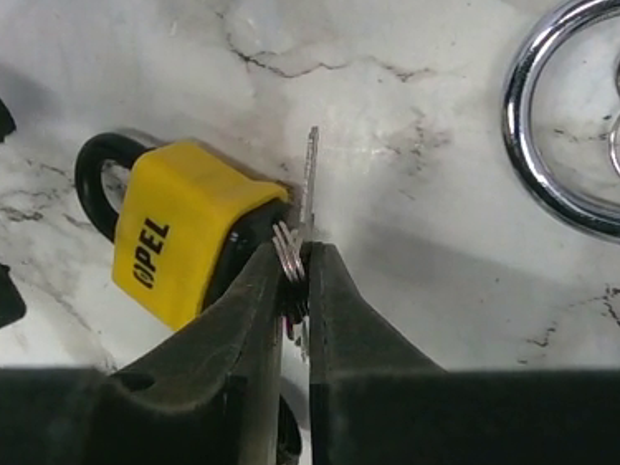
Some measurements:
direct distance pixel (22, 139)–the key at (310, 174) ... 10.4 cm.
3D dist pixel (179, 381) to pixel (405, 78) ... 10.1 cm.
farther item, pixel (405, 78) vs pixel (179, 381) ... Pixel (405, 78).
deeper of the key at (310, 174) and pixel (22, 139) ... Pixel (22, 139).
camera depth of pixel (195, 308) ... 16.3 cm.
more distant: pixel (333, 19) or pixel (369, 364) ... Pixel (333, 19).
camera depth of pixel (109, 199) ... 20.4 cm.
